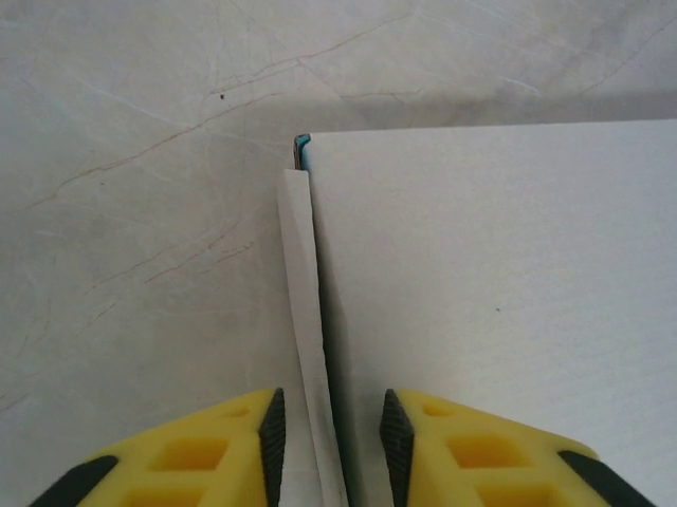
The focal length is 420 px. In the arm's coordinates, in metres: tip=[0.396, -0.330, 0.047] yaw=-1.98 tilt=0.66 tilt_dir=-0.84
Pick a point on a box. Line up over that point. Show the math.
Box: at (488, 268)
Where the gripper would land: (322, 402)
Error right in the image ≈ 0.048 m
Error up in the image ≈ 0.034 m
Image right, in the arm's axes = (cos(yaw), sin(yaw)) = (cos(-1.98), sin(-1.98)) = (-0.398, -0.917)
Image up, in the arm's axes = (-sin(yaw), cos(yaw)) = (0.917, -0.398)
Move = error right · image right + error up · image up = 0.048 · (-0.398, -0.917) + 0.034 · (0.917, -0.398) = (0.012, -0.058) m
New position = tip + move = (0.396, -0.330) + (0.012, -0.058) = (0.408, -0.388) m
Length of the move = √(0.012² + (-0.058)²) = 0.059 m
Lined up to begin with (within 0.02 m)? 0.059 ≥ 0.02, so no
